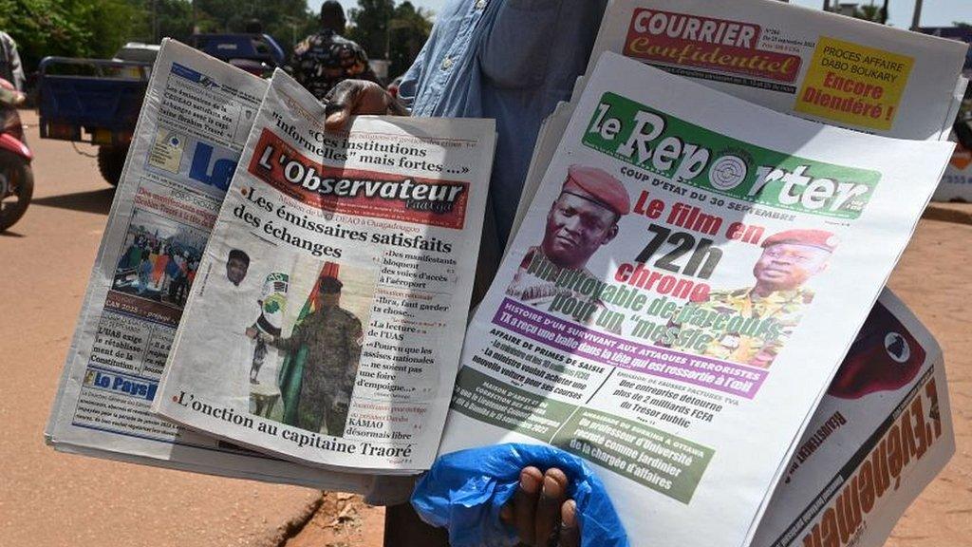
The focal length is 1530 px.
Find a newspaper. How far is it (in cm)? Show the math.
Position in the image: (161, 277)
Endpoints: (142, 461), (189, 47)
Apparent size = sqrt((189 - 142)^2 + (461 - 47)^2) = 417 px
Real size: about 36.0 cm
Distance = focal length * real size / apparent size = 1530 * 36.0 / 417 = 132.1 cm
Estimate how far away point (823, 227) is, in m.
1.245
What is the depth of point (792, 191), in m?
1.273
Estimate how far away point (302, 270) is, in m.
1.324
